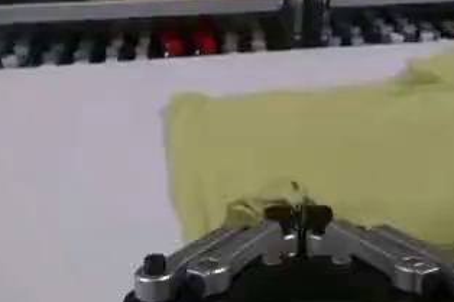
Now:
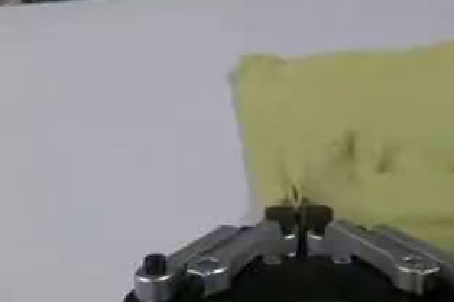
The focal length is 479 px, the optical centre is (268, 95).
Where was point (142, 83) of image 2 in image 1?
[55, 199]
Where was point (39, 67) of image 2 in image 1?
out of view
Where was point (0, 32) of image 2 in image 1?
out of view
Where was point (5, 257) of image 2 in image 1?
out of view
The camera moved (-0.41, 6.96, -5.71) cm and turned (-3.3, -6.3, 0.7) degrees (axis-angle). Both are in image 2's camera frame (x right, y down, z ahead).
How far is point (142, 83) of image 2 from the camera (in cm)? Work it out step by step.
In image 1: (55, 199)
Lens distortion: small
With the camera's turn undone = (55, 199) rotated by (3.3, 6.3, -0.7) degrees = (118, 169)
Parallax in y = 169 - 83 = 86 px
Pixels from centre = 169 - 95 = 74 px
Depth = (focal length × move down - pixels from centre × move ahead) / parallax = (479 × 6.96 - 74 × (-5.71)) / 86 = (3333.84 - (-422.54)) / 86 = 3756.38 / 86 = 43.7 cm
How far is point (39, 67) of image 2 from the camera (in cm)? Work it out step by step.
In image 1: out of view, so can't triangulate
Estimated depth ≈ 47.4 cm
